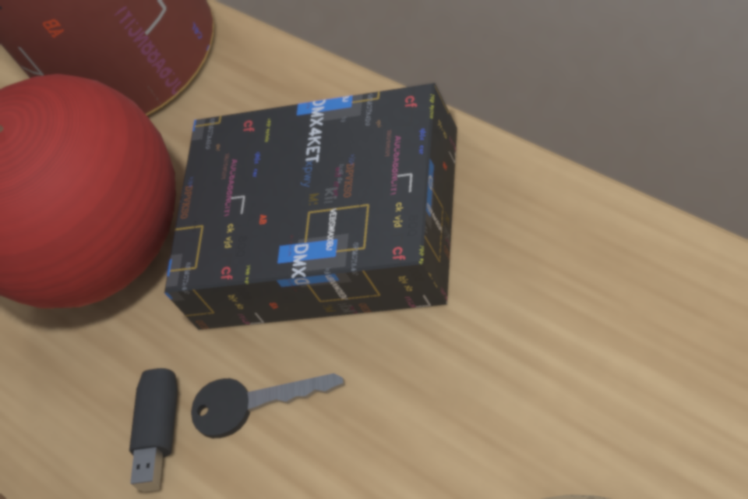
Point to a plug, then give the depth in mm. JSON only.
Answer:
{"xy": [153, 426], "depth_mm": 467}

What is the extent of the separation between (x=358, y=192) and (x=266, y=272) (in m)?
0.040

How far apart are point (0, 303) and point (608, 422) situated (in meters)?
0.236

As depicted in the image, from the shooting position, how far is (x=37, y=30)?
1.667 feet

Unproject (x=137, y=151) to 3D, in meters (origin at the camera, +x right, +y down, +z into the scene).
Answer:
(-0.079, -0.032, 0.476)

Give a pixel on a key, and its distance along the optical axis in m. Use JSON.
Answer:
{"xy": [240, 401], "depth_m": 0.470}

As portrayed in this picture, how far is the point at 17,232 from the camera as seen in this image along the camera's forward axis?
0.461 m

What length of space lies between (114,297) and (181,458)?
75mm

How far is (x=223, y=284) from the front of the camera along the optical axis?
0.466 metres

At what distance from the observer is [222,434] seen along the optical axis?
0.466 meters

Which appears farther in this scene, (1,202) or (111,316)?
(111,316)

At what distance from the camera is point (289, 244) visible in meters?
0.464

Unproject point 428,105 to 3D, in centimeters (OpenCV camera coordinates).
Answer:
(1.8, -4.8, 47.5)

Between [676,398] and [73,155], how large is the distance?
0.670ft

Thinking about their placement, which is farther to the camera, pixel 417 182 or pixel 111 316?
pixel 111 316

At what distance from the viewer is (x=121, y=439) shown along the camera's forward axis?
1.581 ft

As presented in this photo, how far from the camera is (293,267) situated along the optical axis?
0.459m

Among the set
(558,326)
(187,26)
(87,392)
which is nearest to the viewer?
(558,326)

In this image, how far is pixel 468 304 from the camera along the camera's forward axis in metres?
0.463
